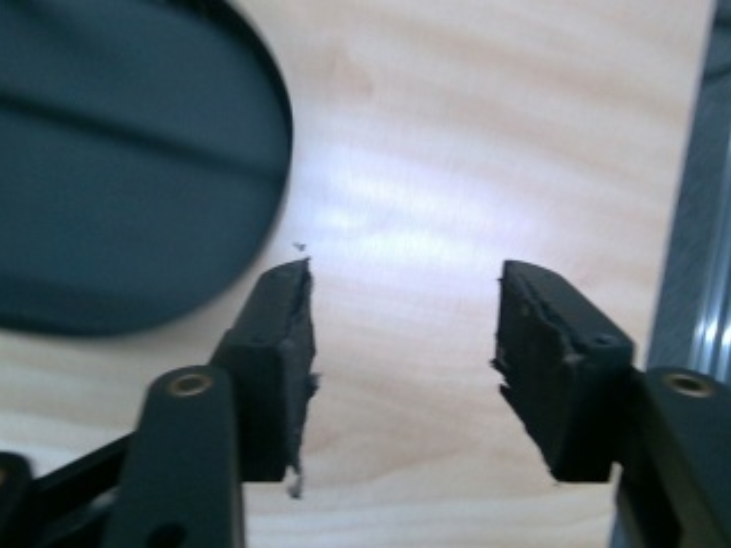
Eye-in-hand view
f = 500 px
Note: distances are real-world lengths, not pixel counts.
How far is point [129, 197] away from point [220, 377]? Roughly is fine. Answer in a sentence. Answer: distance from point [129, 197] to point [220, 377] is roughly 170mm
distance from camera to point [220, 377]? Roughly is fine. Answer in a sentence. Answer: From where the picture was taken, point [220, 377] is about 71mm away.
If I'm looking through this camera, how far away is point [90, 30]? Roughly is fine. Answer in a sentence. Answer: Along the camera's viewing axis, point [90, 30] is 211mm out.
Give me the range from the camera to point [615, 250]. Roughly is fine. Answer in a sentence. Answer: The estimated depth of point [615, 250] from the camera is 250mm.
Order point [729, 211] and point [414, 176] by distance to the camera: which is closest? Answer in a sentence. Answer: Weighing point [729, 211] against point [414, 176] for camera distance, the nearer is point [414, 176].
I need to know if point [428, 450] is closer than 100mm to the camera. Answer: no
Depth estimate for point [129, 197], please. Roughly is fine. Answer in a sentence. Answer: In this image, the depth of point [129, 197] is roughly 213mm.
